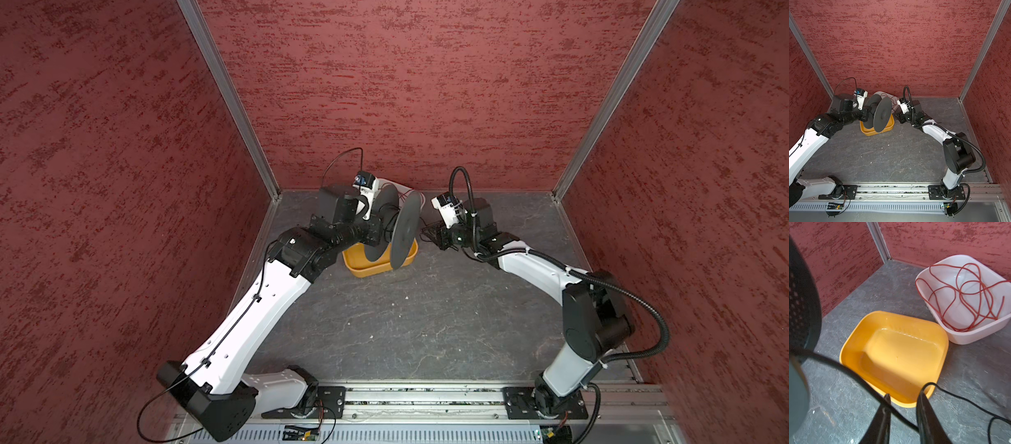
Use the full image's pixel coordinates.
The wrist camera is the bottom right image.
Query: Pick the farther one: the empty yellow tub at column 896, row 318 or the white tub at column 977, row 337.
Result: empty yellow tub
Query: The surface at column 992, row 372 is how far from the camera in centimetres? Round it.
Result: 24
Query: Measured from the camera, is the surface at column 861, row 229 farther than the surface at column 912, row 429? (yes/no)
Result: yes
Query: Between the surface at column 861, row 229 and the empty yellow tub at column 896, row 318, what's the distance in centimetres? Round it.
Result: 49
